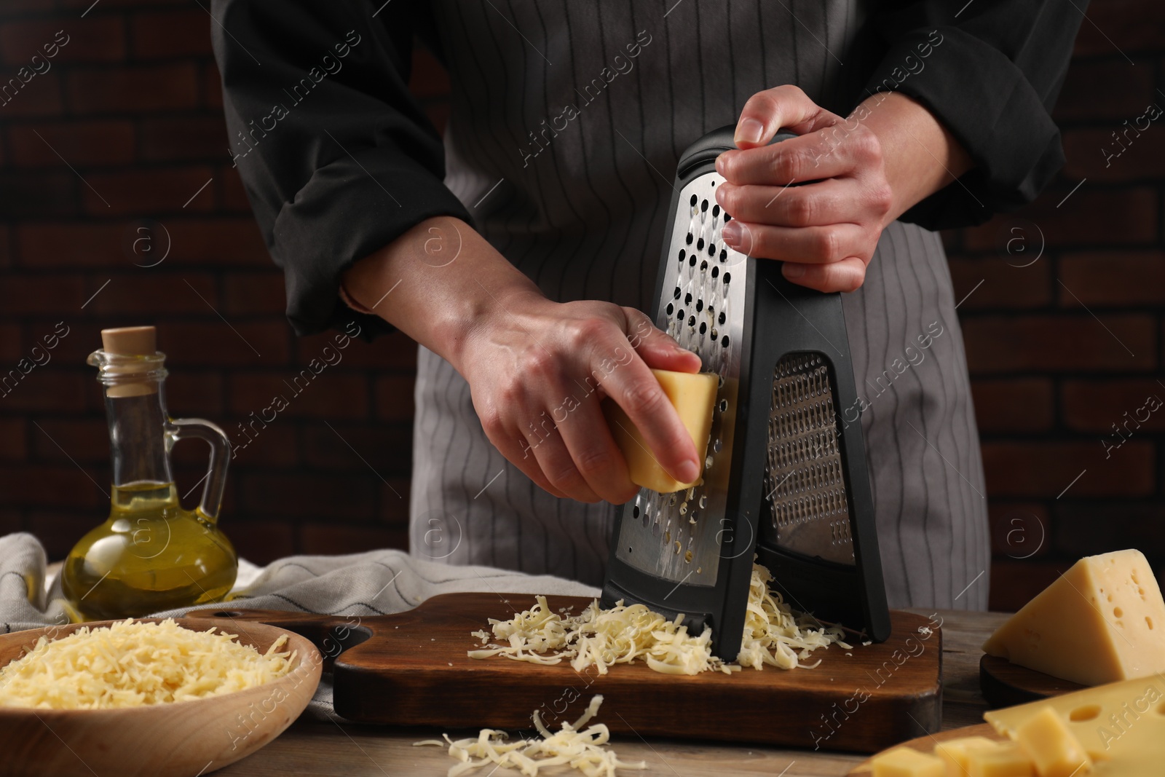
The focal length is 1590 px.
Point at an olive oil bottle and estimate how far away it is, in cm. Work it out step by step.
Location: (147, 499)
Edge pixels: (143, 326), (151, 611)
Size in the image = √((151 − 143)² + (611 − 326)²) = 285 px
Actual size ≈ 15.8 cm
Depth = focal length × actual size / size in the image = 1590 × 15.8 / 285 = 88.1 cm
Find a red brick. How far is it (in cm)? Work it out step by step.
Location: (1060, 344)
Edge pixels: (967, 344), (1156, 344)
Size in the image = 1156 − 967 = 189 px
Actual size ≈ 18.3 cm
Depth = focal length × actual size / size in the image = 1590 × 18.3 / 189 = 154.0 cm
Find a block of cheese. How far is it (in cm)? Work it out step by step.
Location: (690, 413)
Edge pixels: (630, 477), (708, 373)
Size in the image = √((708 − 630)² + (477 − 373)²) = 130 px
Actual size ≈ 6.3 cm
Depth = focal length × actual size / size in the image = 1590 × 6.3 / 130 = 77.1 cm
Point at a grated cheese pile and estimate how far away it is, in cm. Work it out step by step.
Location: (657, 637)
Edge pixels: (479, 637), (839, 634)
Size in the image = √((839 − 479)² + (637 − 634)²) = 360 px
Actual size ≈ 17.9 cm
Depth = focal length × actual size / size in the image = 1590 × 17.9 / 360 = 79.1 cm
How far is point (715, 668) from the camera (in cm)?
76.5
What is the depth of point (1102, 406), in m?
1.54
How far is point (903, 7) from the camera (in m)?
0.99
